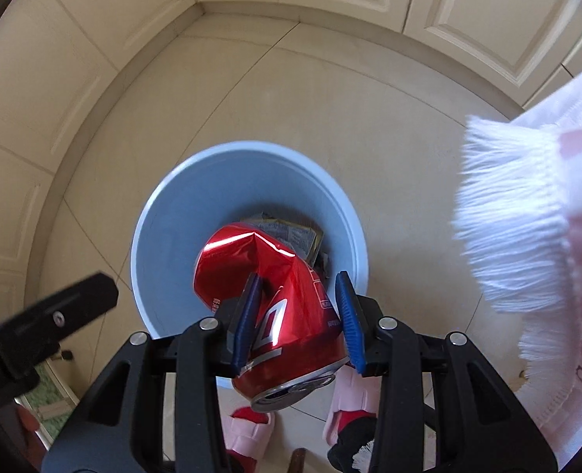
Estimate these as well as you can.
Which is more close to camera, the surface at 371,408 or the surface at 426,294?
the surface at 371,408
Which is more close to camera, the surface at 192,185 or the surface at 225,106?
the surface at 192,185
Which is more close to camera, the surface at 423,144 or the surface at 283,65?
the surface at 423,144
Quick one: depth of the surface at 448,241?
43.3 cm
